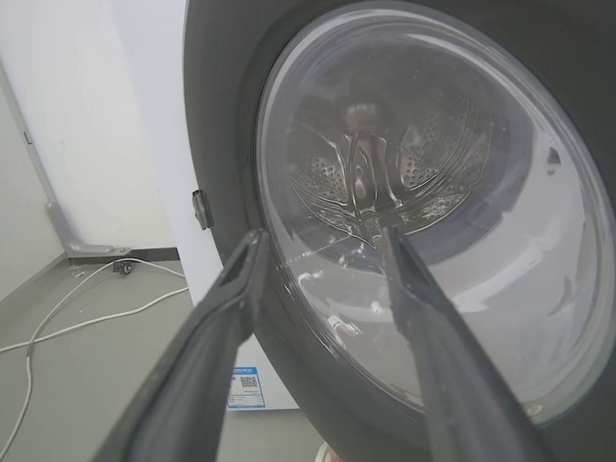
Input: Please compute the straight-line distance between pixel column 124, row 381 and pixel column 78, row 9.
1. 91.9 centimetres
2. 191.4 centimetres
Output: 1. 91.9 centimetres
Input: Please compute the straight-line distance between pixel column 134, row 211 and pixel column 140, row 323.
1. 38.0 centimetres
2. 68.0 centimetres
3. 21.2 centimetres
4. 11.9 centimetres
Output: 1. 38.0 centimetres
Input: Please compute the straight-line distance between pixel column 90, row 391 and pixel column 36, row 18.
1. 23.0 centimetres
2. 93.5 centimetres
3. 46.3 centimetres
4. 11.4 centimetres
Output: 2. 93.5 centimetres
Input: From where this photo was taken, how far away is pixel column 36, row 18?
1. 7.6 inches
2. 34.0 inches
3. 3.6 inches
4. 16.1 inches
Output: 2. 34.0 inches
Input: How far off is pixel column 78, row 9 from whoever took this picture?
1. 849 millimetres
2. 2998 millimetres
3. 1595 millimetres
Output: 1. 849 millimetres
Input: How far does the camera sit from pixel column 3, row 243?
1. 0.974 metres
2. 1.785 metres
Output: 1. 0.974 metres
